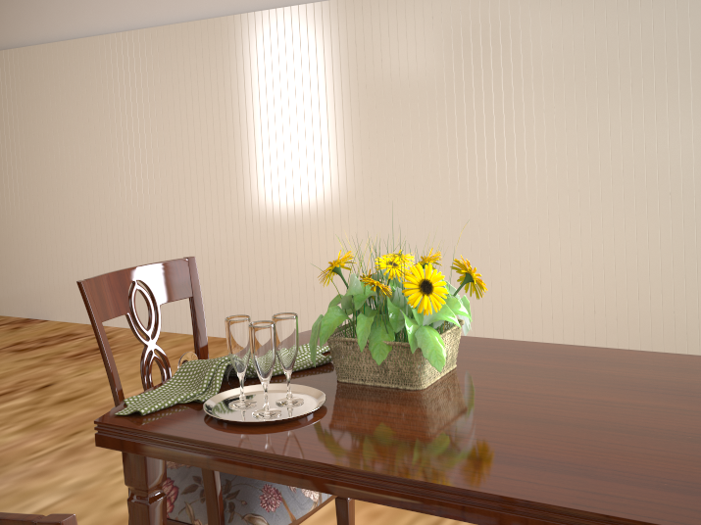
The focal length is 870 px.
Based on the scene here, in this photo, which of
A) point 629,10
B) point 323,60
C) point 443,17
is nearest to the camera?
point 629,10

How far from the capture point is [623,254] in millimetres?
4086

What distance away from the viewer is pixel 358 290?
150cm

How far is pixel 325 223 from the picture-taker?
4880 mm

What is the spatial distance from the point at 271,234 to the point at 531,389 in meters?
3.70

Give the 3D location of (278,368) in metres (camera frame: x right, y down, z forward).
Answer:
(-0.13, 0.20, 1.62)

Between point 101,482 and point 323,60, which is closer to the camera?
point 101,482

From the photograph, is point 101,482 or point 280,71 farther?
point 280,71

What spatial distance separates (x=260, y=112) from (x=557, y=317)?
6.66 ft

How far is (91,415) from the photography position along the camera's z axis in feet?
13.0

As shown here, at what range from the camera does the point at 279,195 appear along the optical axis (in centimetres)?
500

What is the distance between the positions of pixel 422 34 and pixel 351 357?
3155 mm

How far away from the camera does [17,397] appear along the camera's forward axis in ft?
14.1

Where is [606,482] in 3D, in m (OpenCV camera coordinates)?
(0.31, 0.27, 1.09)

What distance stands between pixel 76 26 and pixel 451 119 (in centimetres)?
286

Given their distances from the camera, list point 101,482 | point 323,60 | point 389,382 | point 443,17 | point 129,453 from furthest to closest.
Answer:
point 323,60, point 443,17, point 101,482, point 389,382, point 129,453

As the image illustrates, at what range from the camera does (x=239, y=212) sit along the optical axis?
5.17 meters

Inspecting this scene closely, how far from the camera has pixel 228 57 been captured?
198 inches

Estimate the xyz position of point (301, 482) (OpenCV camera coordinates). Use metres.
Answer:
(-0.07, 0.30, 1.22)

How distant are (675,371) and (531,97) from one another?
283cm

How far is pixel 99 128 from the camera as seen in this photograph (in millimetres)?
5657

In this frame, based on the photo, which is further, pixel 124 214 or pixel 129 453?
pixel 124 214

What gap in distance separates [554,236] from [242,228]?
1885 millimetres
